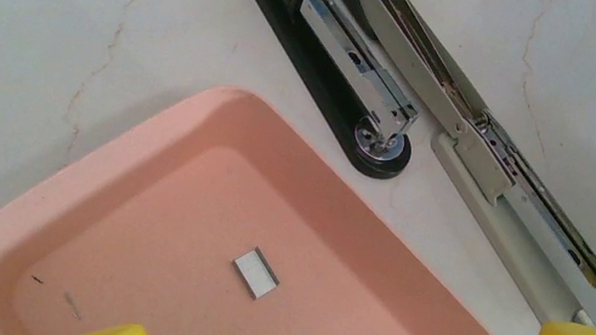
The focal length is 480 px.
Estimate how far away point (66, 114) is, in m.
0.22
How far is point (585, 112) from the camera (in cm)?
33.1
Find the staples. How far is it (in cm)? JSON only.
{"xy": [255, 272], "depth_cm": 21.5}
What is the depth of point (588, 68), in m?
0.35
